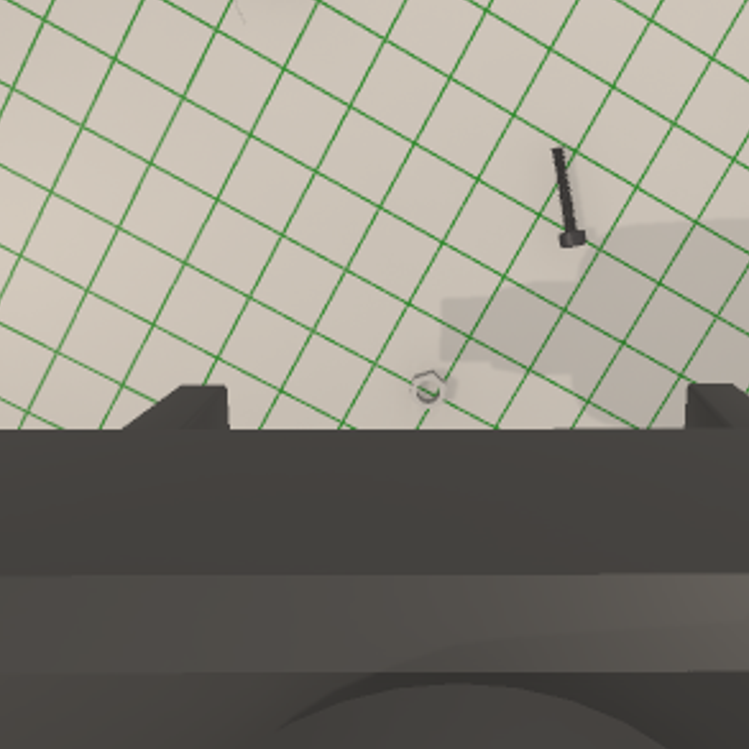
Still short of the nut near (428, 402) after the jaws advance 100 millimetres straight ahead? no
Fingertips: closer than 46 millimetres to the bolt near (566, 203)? no
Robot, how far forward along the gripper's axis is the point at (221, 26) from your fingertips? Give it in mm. 80
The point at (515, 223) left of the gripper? no
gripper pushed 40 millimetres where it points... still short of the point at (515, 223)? yes
